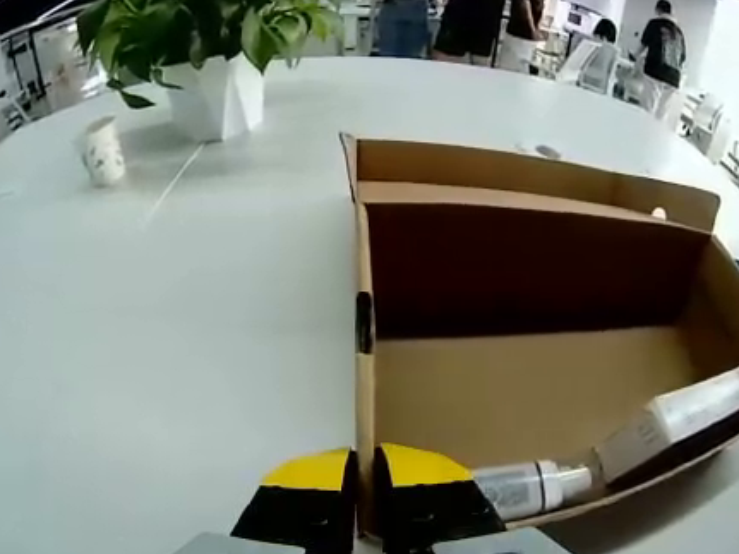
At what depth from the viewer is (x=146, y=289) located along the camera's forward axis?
0.884 feet

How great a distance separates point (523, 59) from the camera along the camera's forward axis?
2.334m

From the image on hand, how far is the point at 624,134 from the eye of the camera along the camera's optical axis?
1.965 feet

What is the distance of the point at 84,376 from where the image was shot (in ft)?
0.676

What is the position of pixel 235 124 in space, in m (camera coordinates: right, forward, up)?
(-0.189, 0.456, 0.218)

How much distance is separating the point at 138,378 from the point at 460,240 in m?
0.233

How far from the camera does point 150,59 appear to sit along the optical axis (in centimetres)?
32.5

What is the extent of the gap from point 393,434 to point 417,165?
9.31 inches

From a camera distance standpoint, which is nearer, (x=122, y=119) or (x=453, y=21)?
(x=122, y=119)

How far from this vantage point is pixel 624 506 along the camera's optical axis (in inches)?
5.42

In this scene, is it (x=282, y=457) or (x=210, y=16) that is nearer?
(x=282, y=457)

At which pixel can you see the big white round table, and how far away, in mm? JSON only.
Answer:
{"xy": [98, 378], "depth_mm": 206}

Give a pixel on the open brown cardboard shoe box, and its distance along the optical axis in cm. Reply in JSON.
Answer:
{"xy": [544, 316], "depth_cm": 23.6}

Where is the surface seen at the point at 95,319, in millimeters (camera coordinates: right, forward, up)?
(-237, 244, -35)

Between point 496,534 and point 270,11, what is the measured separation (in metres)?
0.519

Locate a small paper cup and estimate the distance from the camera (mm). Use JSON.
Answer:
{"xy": [105, 153], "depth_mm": 365}

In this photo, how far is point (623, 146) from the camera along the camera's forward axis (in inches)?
21.20

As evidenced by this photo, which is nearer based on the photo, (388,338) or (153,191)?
(388,338)

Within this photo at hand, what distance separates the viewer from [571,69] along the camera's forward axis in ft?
6.787

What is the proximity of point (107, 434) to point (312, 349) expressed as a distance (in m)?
0.160

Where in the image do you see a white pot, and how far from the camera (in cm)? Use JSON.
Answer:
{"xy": [218, 102], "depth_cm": 41.5}
